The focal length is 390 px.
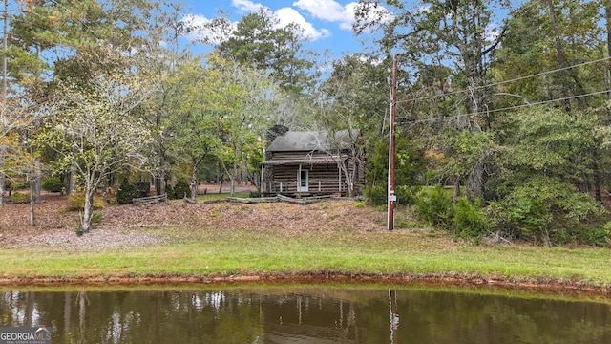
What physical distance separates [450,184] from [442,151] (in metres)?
18.0

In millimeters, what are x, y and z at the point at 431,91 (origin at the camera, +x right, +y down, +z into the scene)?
(7130, -4581, 22141)

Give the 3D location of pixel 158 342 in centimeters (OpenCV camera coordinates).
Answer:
(-252, 293, 670)

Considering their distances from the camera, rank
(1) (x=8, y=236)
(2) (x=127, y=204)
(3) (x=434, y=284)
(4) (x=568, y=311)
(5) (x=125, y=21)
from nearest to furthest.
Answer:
1. (4) (x=568, y=311)
2. (3) (x=434, y=284)
3. (1) (x=8, y=236)
4. (2) (x=127, y=204)
5. (5) (x=125, y=21)

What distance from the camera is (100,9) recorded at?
85.2ft

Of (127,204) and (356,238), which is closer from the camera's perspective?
(356,238)

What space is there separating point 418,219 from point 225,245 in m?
9.98

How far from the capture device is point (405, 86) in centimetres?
2306

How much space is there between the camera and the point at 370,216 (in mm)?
20828

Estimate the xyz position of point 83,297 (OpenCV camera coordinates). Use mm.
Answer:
(-5462, 3089, 9594)

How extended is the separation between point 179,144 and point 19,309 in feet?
68.4

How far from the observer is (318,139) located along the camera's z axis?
29.6m

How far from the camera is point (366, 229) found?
755 inches

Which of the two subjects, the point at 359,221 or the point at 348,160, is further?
the point at 348,160

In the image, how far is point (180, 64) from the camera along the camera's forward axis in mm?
27984

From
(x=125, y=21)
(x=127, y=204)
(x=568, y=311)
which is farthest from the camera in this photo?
(x=125, y=21)

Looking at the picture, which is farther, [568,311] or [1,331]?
[568,311]

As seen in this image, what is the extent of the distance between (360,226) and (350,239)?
2.31 metres

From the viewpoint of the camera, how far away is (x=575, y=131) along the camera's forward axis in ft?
54.3

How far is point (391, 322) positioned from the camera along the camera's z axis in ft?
26.0

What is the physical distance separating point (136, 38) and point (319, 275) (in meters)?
24.5

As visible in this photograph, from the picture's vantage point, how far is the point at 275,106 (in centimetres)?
3628

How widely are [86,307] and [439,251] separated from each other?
1201 cm
